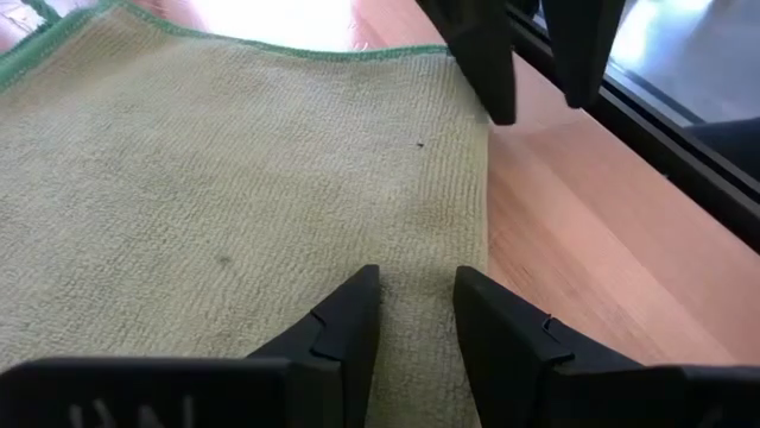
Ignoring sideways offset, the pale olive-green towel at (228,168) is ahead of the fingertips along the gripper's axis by 0.04 m.
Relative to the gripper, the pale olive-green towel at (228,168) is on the left.
